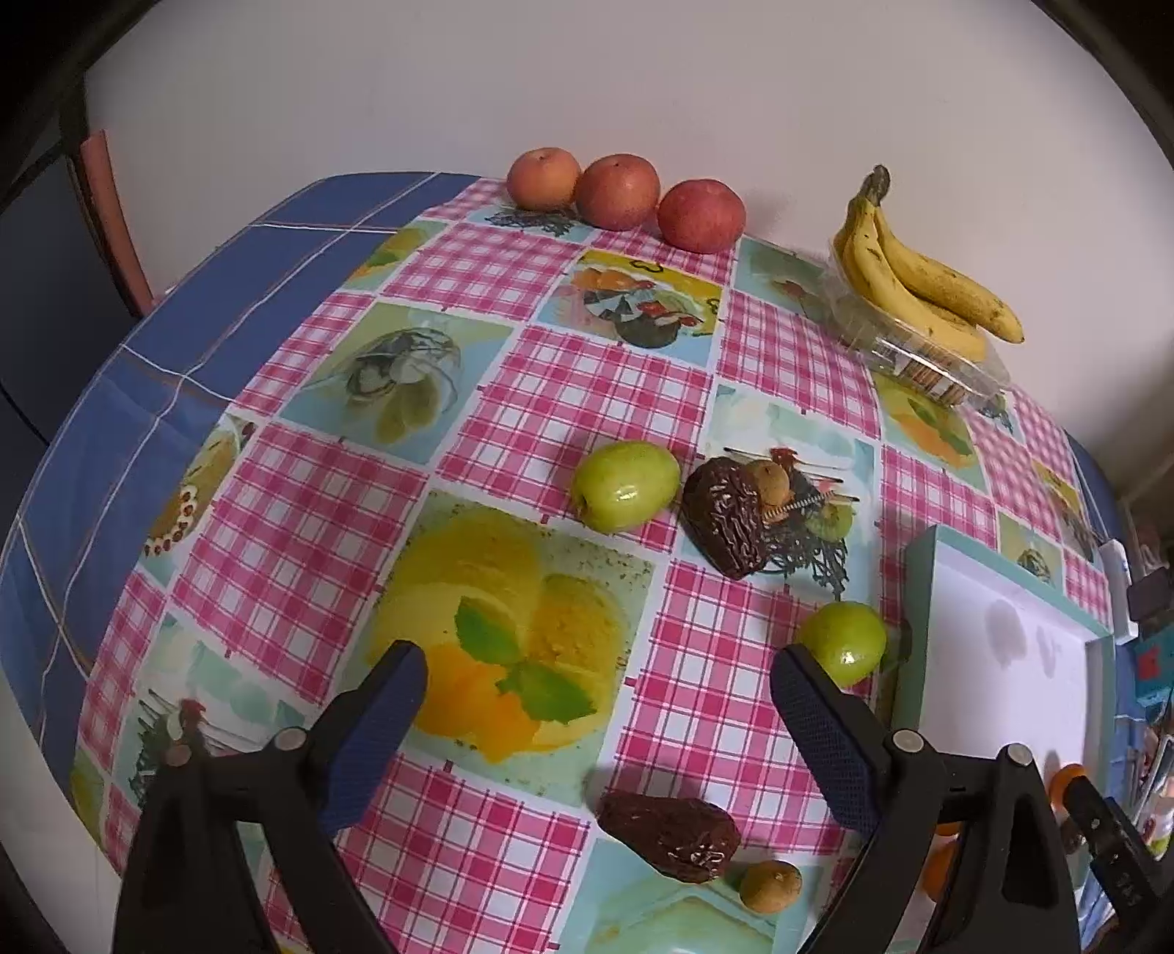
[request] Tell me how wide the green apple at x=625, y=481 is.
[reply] 4.9 centimetres
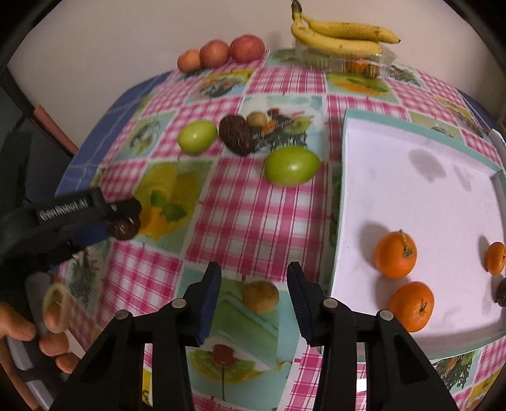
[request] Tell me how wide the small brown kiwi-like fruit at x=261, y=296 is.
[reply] 2.7 centimetres
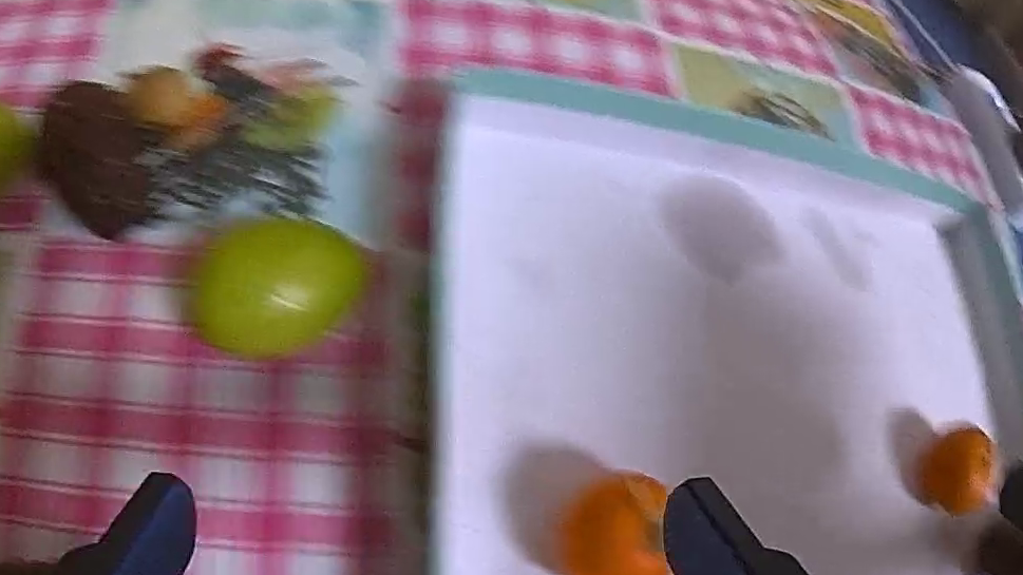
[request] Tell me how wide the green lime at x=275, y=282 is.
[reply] 4.8 centimetres
